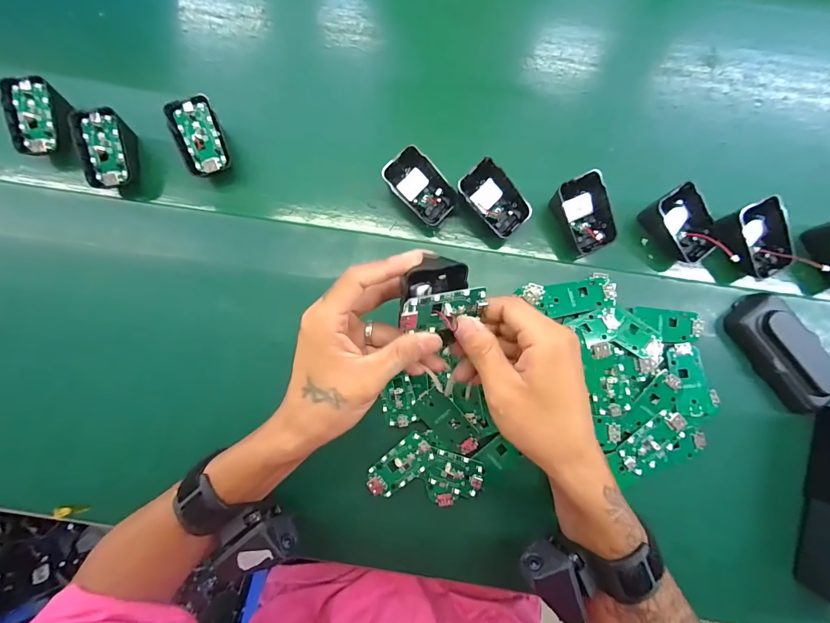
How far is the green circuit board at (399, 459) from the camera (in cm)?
33.2
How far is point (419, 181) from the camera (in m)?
0.349
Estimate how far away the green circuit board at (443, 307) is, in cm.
25.6
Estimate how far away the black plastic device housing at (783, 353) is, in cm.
33.8
